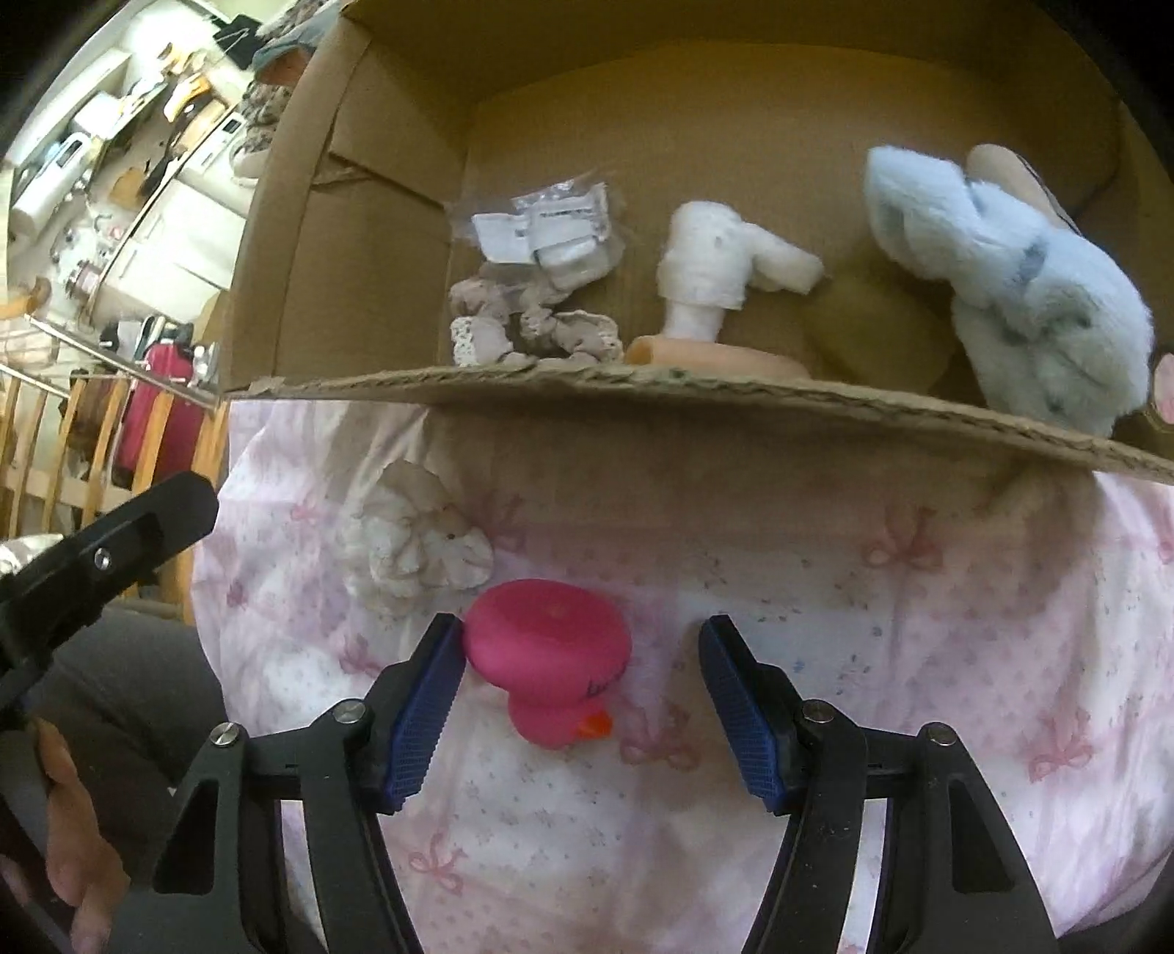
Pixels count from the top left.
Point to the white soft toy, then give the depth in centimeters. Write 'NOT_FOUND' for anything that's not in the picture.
(716,272), 10.9 centimetres
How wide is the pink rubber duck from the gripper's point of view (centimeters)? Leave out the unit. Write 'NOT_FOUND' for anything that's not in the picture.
4.0
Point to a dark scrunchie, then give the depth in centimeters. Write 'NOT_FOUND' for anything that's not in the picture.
NOT_FOUND
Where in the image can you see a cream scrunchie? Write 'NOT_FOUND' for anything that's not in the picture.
(415,547)
